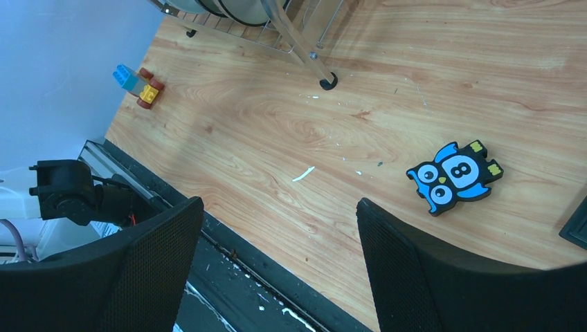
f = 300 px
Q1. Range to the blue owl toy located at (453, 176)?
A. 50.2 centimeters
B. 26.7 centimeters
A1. B

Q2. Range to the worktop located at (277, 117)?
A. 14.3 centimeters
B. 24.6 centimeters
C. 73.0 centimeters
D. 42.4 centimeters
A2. D

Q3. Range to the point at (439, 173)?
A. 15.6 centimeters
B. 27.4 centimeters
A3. B

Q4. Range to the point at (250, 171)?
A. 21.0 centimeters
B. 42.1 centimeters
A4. B

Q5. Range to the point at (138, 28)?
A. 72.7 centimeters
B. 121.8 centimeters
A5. A

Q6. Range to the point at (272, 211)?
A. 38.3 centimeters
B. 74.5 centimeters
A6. A

